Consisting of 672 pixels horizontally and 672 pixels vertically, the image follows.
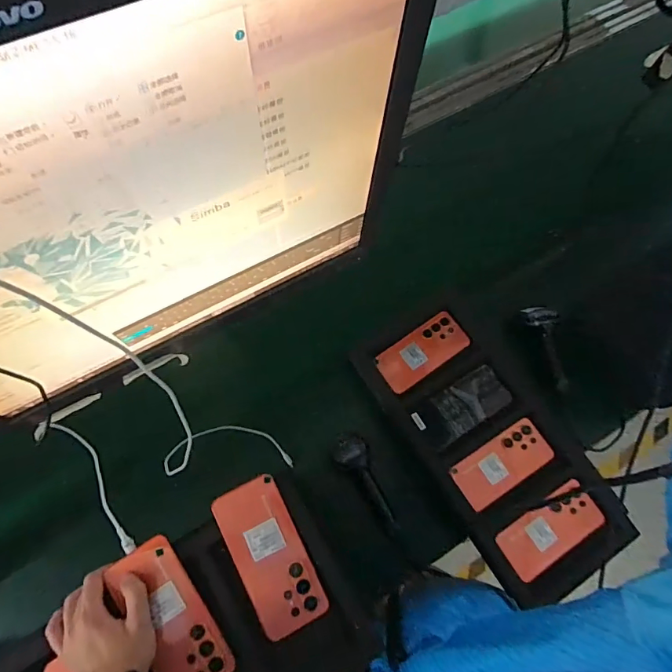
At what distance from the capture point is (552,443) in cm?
72.2

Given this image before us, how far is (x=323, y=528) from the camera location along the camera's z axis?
0.764 m

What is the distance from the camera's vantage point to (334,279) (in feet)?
2.578

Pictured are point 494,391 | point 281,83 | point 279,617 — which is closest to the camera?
point 281,83

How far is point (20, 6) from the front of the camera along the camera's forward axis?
0.136m

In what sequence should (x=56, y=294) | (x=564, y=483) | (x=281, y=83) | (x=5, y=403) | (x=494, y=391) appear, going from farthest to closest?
1. (x=494, y=391)
2. (x=564, y=483)
3. (x=5, y=403)
4. (x=56, y=294)
5. (x=281, y=83)

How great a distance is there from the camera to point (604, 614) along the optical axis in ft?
0.808

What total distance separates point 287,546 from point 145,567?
0.161m

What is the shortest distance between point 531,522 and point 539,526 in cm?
1.3

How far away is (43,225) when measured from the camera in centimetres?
21.9

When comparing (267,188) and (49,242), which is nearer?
(49,242)

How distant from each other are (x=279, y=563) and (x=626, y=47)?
2.576 ft

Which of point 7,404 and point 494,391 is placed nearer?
point 7,404

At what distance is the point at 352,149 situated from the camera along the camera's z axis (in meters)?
0.298

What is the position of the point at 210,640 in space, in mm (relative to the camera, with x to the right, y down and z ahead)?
(-138, 336, 486)

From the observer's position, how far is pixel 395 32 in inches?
9.00

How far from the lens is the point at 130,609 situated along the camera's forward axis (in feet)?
1.534

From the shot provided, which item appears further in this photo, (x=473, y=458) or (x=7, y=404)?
(x=473, y=458)

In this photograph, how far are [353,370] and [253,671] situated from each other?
0.451 metres

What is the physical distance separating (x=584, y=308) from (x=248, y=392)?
0.631 m

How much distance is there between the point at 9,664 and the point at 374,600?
19.54 inches

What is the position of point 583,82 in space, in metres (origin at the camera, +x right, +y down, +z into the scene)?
(0.371, -0.379, 0.659)

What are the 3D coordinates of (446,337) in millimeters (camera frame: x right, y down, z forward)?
(199, 2, 795)
